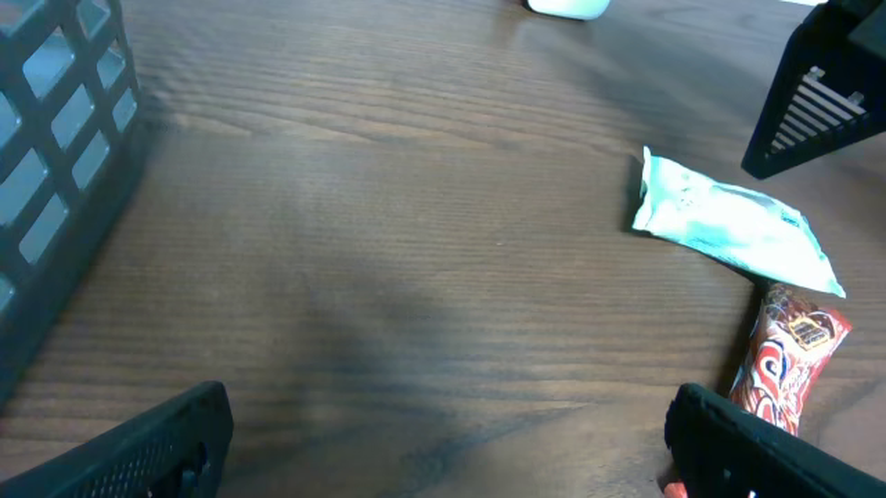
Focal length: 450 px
How far forward along the gripper's axis does the packet at (x=715, y=216) sit relative to the gripper's fingertips?
0.21 m
In which direction and by how much should the end effector translate sideways to align with the packet at (x=715, y=216)?
0.18 m right
